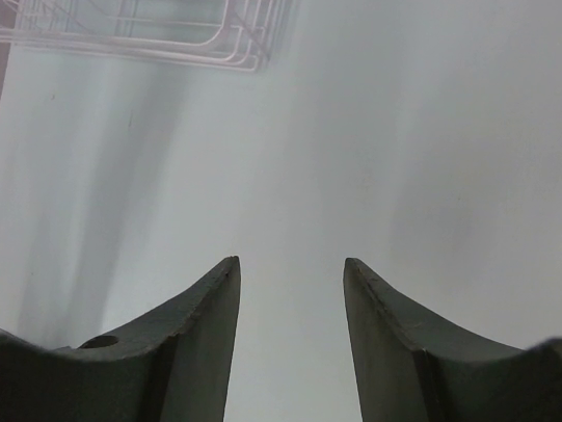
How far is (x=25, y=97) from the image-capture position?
0.556m

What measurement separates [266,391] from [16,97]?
1.669 ft

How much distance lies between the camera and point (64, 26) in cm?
53.3

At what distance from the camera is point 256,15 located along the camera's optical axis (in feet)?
1.381

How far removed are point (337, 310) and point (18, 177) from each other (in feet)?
1.529

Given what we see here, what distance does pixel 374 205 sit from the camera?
1.206ft

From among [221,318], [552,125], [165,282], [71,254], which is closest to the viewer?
[221,318]

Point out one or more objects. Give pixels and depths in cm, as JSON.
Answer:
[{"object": "bench", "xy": [446, 126], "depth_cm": 34.7}]

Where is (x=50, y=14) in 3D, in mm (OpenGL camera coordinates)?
(-303, 259, -546)

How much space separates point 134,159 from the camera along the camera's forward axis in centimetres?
47.8

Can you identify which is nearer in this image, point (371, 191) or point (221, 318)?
point (221, 318)

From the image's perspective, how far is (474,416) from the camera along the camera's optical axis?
0.049 metres

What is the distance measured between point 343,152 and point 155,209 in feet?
0.730

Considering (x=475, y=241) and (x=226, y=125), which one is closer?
(x=475, y=241)

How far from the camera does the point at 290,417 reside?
1.275 feet

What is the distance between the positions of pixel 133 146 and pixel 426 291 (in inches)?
14.05

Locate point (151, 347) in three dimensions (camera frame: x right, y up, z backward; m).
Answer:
(-0.023, -0.024, -0.071)

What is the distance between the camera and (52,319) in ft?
1.707
